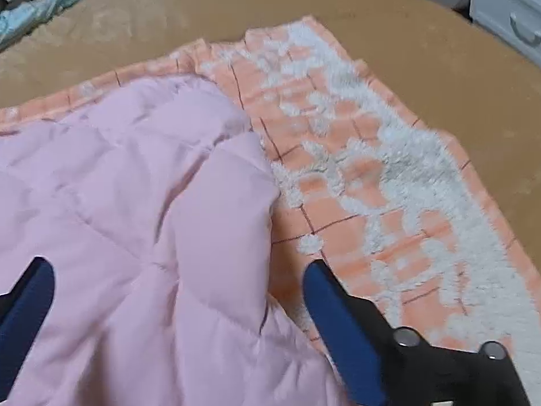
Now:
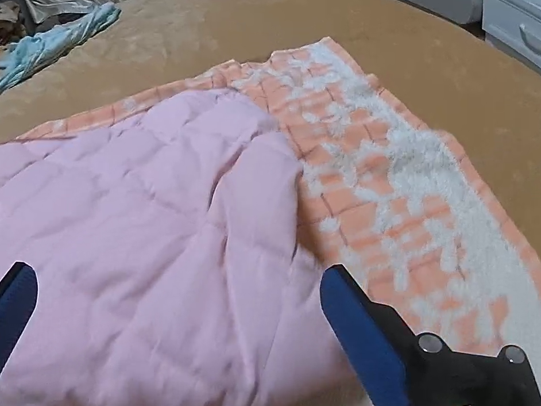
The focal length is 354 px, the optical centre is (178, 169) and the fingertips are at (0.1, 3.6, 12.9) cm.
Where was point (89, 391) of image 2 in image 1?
out of view
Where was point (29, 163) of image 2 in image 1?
out of view
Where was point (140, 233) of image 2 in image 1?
[71, 272]
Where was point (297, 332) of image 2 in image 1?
out of view
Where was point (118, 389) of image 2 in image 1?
out of view
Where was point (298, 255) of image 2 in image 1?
[270, 321]
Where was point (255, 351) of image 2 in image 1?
out of view
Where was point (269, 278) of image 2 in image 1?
[228, 356]
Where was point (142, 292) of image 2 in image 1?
[70, 355]
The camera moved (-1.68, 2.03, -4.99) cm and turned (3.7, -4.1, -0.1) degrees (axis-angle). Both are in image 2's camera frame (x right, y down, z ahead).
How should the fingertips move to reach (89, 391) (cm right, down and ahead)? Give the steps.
Same point in image 1: out of view, so can't triangulate
Depth by eye ≈ 14.5 cm
Right of the camera ≈ -4.4 cm
Down from the camera ≈ 10.9 cm
From the fingertips = (right, down, depth) - fingertips = (-4.4, 10.9, 14.5) - (0.1, 3.6, 12.9) = (-4.5, 7.3, 1.6) cm
Is that point where the fingertips would close? no
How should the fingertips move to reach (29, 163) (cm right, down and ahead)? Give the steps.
Same point in image 1: out of view, so can't triangulate
Depth by eye ≈ 32.1 cm
Right of the camera ≈ -14.5 cm
Down from the camera ≈ -0.7 cm
From the fingertips = (right, down, depth) - fingertips = (-14.5, -0.7, 32.1) - (0.1, 3.6, 12.9) = (-14.6, -4.3, 19.2) cm
Is that point where the fingertips would close? no
